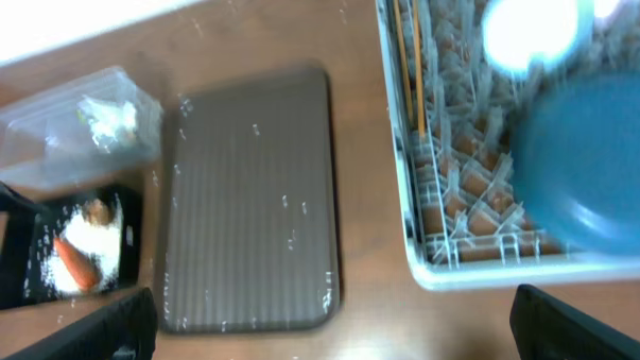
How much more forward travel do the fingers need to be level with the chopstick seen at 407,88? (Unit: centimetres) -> Roughly 42.3 cm
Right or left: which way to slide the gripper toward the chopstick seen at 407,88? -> Right
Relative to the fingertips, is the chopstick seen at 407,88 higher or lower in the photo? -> Higher
